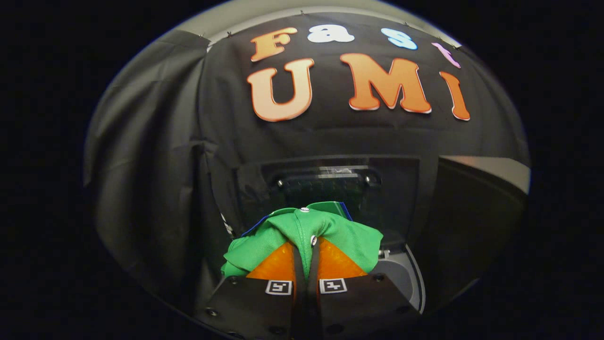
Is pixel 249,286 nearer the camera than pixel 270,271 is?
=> Yes
